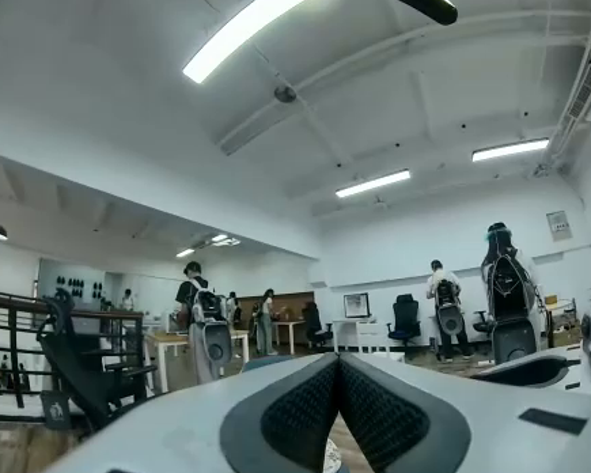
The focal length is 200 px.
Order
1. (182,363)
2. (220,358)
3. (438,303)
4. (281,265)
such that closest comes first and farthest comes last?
(220,358) < (438,303) < (182,363) < (281,265)

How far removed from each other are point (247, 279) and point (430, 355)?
5.041 m

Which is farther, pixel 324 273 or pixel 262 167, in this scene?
pixel 324 273

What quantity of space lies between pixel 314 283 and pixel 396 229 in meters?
2.150

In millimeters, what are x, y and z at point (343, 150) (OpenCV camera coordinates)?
(690, -1328, 2965)

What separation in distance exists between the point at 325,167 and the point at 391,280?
2.490m

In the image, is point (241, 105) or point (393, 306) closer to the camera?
point (241, 105)

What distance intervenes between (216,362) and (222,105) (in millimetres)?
2926

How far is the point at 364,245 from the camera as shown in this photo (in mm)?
4122

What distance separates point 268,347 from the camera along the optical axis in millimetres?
4081

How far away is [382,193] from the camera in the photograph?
3.748 metres

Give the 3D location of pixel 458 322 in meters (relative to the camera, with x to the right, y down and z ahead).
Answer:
(2.155, 1.150, 2.066)

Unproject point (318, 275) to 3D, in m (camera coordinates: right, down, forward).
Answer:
(0.505, 0.866, 4.500)

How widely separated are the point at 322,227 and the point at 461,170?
3.161 metres

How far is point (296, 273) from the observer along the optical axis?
510.7cm

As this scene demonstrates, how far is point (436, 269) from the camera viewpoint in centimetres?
260.9

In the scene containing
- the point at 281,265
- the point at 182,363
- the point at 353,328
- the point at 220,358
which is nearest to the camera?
the point at 220,358

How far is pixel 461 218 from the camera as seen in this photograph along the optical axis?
3024mm

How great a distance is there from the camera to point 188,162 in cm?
248.7

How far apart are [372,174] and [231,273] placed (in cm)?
512.7

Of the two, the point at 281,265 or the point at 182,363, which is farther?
the point at 281,265

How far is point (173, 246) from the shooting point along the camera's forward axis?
621.3cm

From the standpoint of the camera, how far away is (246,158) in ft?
10.908
